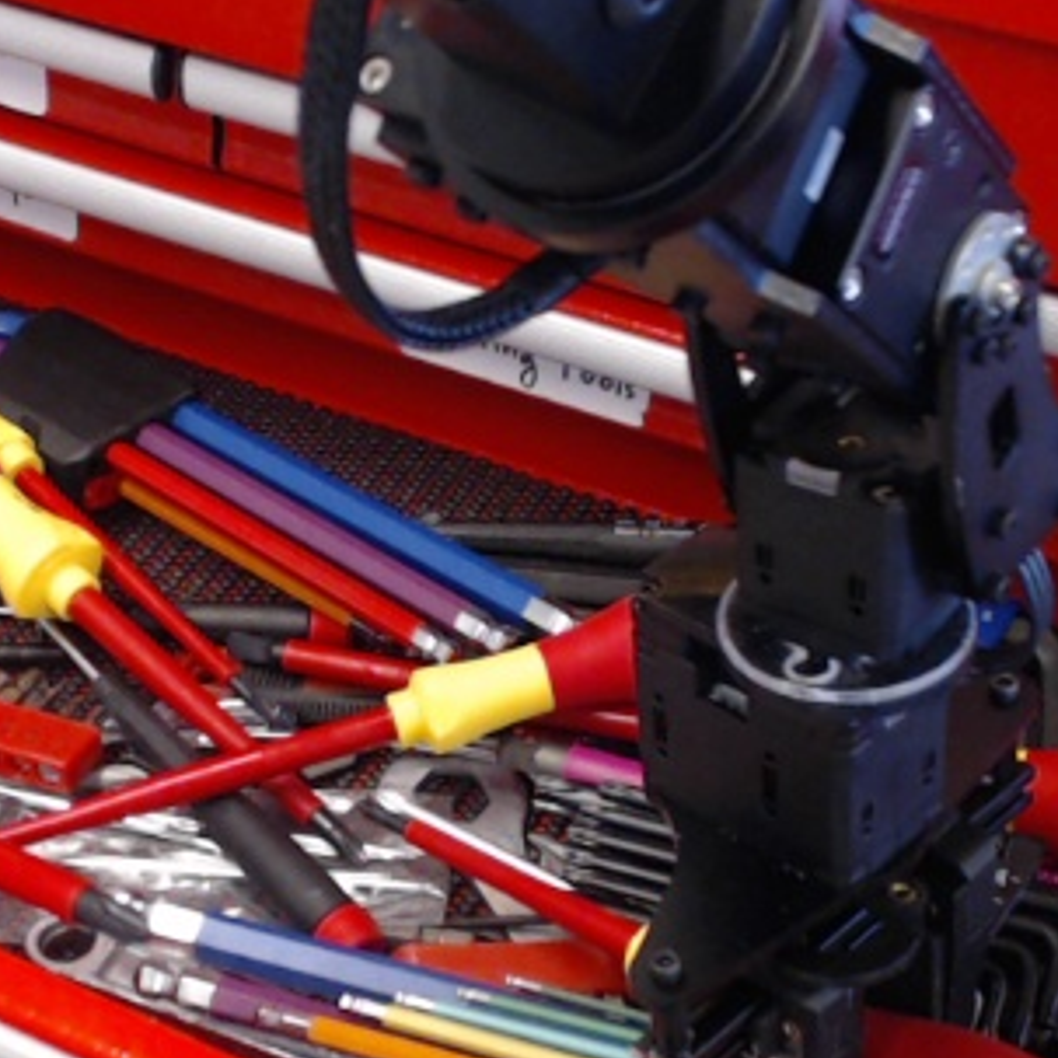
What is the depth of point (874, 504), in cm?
30.1
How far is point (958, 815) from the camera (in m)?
0.366
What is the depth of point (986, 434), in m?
0.291
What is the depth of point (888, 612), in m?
0.312
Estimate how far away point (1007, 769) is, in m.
0.393
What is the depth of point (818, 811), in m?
0.343
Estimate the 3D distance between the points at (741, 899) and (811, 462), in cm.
8.0
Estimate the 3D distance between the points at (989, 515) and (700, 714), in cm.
6.7
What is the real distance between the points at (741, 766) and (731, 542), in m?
0.037
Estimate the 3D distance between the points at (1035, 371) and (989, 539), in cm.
2.5
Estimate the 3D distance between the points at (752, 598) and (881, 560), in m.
0.028
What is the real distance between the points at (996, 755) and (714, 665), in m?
0.063
